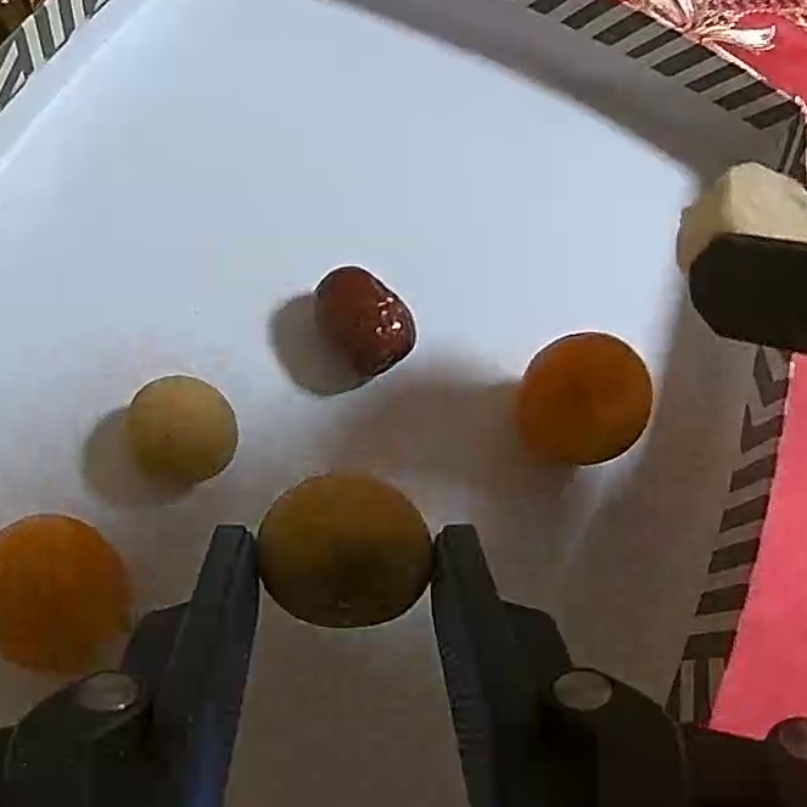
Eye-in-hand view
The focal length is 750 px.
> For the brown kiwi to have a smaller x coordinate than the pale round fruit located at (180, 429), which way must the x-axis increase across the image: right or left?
Left.
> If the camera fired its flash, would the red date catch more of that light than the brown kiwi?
No.
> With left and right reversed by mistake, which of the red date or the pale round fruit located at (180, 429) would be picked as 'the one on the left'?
The red date.
